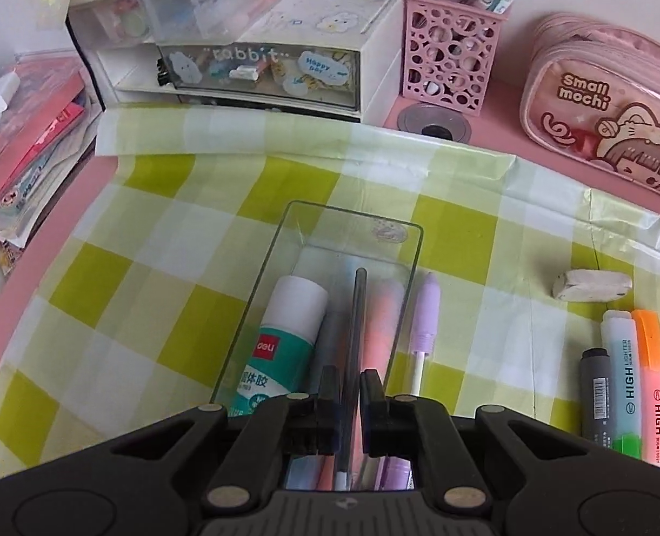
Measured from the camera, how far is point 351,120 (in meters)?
0.24

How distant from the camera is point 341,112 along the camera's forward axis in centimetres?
23.7

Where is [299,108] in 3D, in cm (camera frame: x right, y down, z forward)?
(-2.0, -10.2, 24.5)

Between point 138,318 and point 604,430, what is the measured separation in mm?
276

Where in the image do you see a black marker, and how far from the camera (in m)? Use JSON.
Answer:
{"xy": [594, 396], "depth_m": 0.171}

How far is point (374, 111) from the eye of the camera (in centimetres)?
25.7

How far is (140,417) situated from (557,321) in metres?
0.25

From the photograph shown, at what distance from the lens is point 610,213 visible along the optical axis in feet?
0.76

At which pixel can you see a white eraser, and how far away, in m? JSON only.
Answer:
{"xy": [593, 283], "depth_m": 0.196}

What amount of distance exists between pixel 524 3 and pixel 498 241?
0.677 ft

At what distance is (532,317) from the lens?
0.21 meters

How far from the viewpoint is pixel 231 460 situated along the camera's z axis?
66 mm

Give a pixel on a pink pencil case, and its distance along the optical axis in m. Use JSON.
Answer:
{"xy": [635, 126], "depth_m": 0.208}

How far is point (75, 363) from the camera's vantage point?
0.713 feet

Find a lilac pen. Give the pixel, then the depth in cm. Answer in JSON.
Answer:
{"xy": [424, 326], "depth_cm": 20.5}

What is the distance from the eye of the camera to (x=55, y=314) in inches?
9.29

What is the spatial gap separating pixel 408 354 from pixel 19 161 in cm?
52.2

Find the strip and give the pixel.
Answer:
(358, 320)

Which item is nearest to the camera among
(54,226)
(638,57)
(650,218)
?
(638,57)

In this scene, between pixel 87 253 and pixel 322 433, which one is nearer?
pixel 322 433

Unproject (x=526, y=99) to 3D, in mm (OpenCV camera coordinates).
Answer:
(139, -123, 246)

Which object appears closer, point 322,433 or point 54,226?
point 322,433
